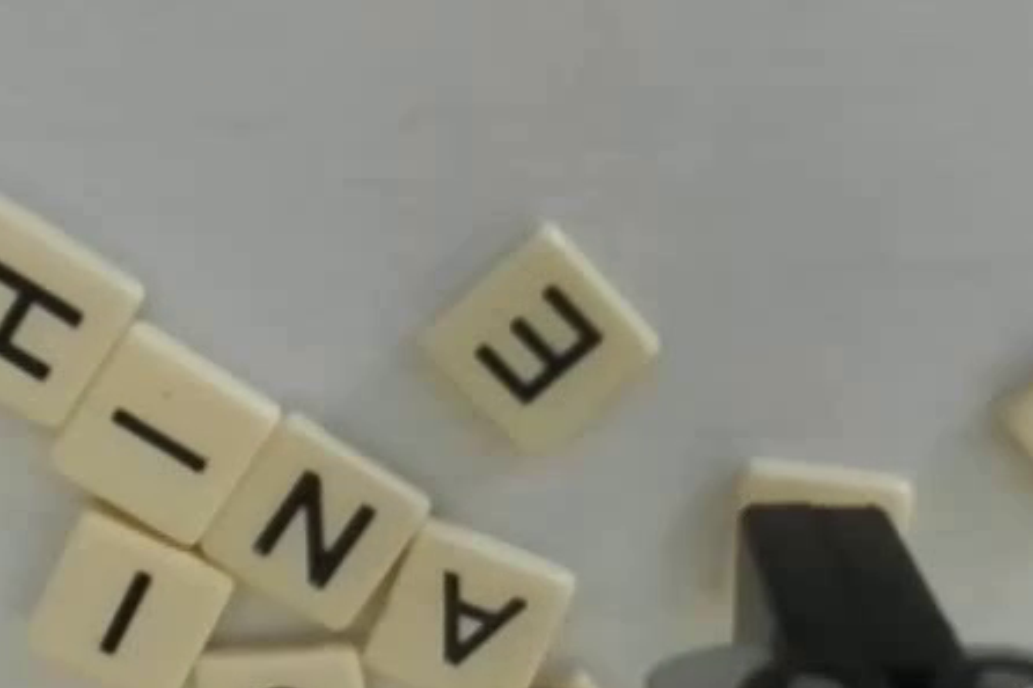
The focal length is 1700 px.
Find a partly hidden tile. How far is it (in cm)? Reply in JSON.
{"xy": [165, 432], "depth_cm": 17.6}
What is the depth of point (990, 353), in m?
0.180
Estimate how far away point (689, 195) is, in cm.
17.3
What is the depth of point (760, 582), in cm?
15.2
